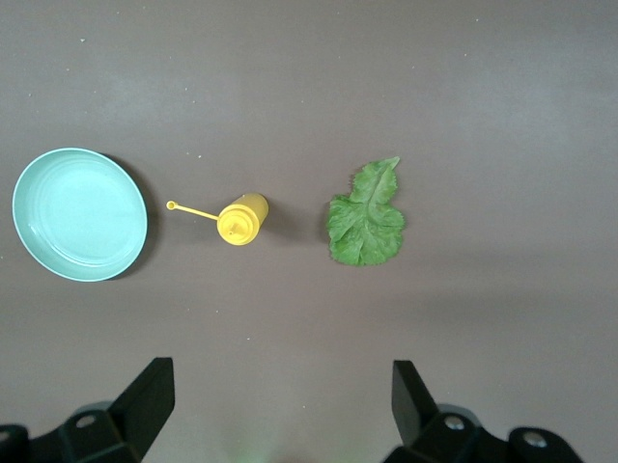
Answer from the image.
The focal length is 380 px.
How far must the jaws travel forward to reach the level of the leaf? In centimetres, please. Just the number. 39.2
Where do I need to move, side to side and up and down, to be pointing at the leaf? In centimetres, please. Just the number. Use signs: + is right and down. [9.4, -2.5]
